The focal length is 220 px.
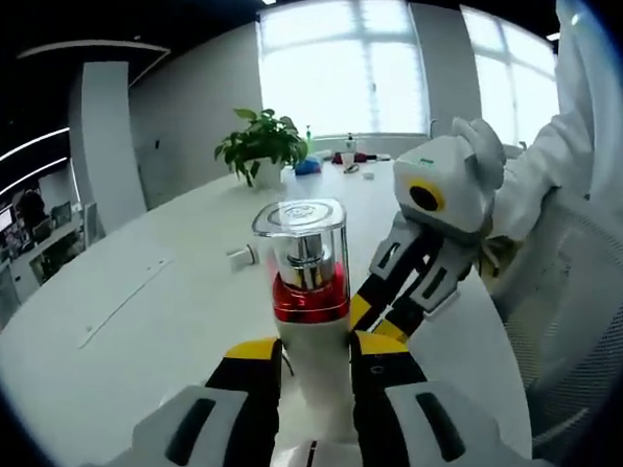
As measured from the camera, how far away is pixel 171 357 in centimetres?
19.3

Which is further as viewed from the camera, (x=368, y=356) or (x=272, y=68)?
(x=272, y=68)

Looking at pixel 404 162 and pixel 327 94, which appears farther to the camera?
pixel 327 94

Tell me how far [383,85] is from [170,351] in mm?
2535

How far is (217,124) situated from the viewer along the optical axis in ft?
7.584

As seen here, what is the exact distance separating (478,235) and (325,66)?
2498mm

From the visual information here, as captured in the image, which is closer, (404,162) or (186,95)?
(404,162)

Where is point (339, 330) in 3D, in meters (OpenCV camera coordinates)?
(0.013, 0.044, 0.095)

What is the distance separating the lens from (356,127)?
2.117 meters

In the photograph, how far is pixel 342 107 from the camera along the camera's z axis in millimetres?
2050

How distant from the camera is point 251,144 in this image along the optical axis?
77.7 centimetres

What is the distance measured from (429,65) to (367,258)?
2.446 metres

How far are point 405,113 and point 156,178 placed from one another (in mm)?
3464

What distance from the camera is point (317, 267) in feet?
0.276

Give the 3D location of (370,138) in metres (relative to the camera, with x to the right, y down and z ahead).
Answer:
(0.609, -0.983, 2.096)

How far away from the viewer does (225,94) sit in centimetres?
214.2

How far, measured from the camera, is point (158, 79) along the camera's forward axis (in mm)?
2133

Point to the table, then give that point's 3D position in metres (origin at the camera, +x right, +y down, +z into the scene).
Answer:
(161, 327), at (-0.209, 0.131, 0.238)
